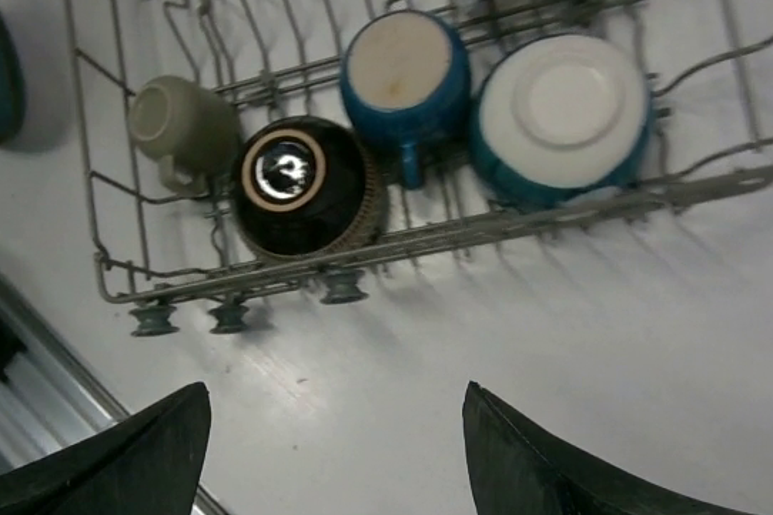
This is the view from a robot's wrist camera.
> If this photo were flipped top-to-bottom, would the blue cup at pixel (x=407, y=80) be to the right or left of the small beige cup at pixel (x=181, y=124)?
right
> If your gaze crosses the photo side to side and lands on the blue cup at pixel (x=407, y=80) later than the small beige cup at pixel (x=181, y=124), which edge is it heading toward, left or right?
right
